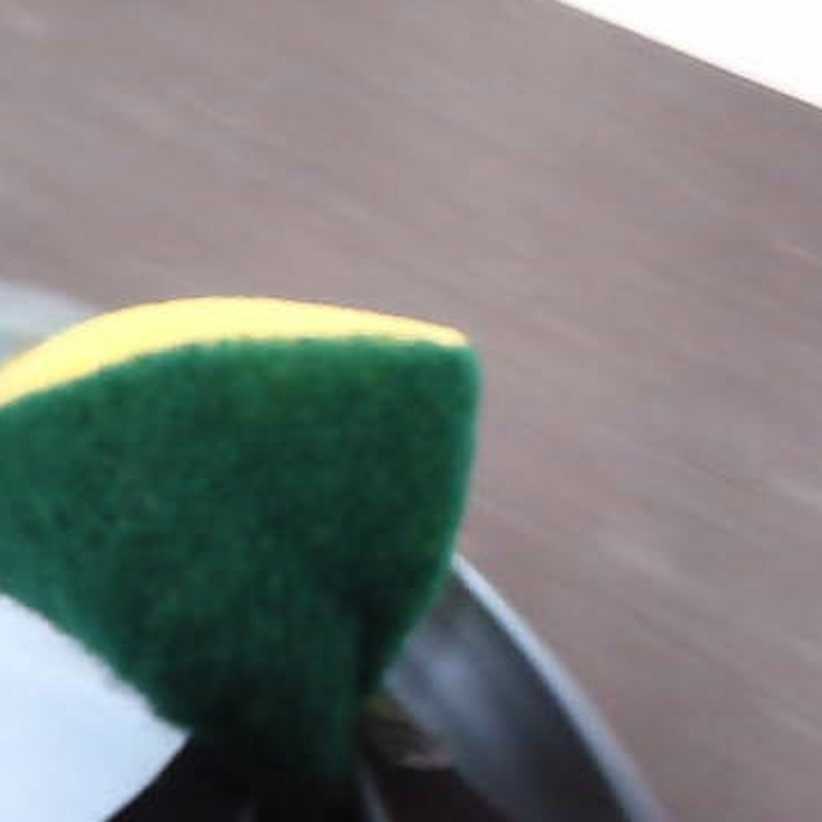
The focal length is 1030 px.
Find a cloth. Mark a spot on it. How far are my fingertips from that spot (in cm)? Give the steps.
Where the fingertips would meet: at (303, 692), depth: about 13.4 cm
Cloth: at (230, 532), depth: about 9.2 cm
Forward = object depth - fingertip depth = 9.2 - 13.4 = -4.2 cm
Right of the fingertips: about -0.7 cm
Down from the fingertips: about -2.2 cm
Straight-line distance = sqrt(forward^2 + right^2 + down^2) = sqrt((-4.2)^2 + (-0.7)^2 + (-2.2)^2) = 4.8 cm
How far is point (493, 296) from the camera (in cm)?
45.9
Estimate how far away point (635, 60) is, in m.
0.58
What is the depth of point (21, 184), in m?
0.45
